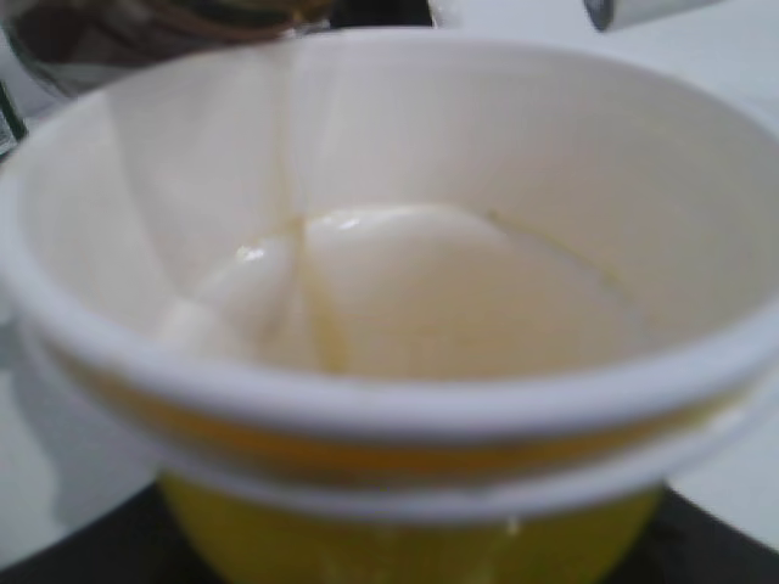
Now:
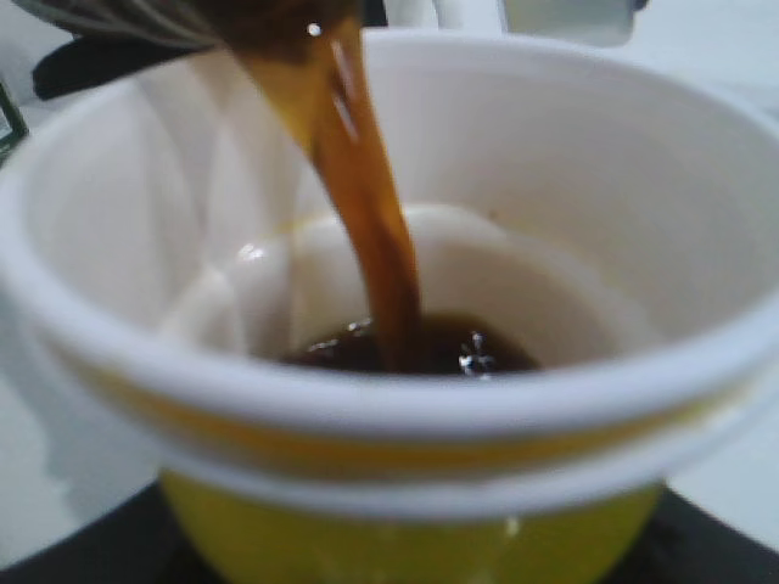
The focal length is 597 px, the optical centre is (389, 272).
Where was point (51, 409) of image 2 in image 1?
[53, 418]
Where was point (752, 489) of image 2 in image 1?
[752, 499]
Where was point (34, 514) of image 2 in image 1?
[36, 523]
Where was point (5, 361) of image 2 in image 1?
[8, 371]
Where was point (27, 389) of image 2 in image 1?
[29, 399]
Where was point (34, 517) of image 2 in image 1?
[36, 526]
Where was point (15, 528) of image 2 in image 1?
[16, 537]
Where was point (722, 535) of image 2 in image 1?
on the gripper
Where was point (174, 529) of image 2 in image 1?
on the gripper
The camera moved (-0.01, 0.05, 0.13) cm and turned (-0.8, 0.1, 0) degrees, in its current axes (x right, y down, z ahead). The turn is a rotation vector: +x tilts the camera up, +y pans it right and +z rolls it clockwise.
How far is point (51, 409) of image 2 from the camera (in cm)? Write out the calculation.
Same point in image 1: (53, 418)
Lens distortion: small
Corrected for the turn = (53, 418) rotated by (0.8, -0.1, 0) degrees = (53, 409)
Parallax in x = 53 - 51 = 2 px, too small to triangulate
Depth by eye ≈ 19.2 cm
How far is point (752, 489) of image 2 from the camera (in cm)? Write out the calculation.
Same point in image 1: (752, 499)
Lens distortion: small
Corrected for the turn = (752, 499) rotated by (0.8, -0.1, 0) degrees = (749, 489)
Parallax in x = 749 - 752 = -3 px, too small to triangulate
Depth by eye ≈ 15.1 cm
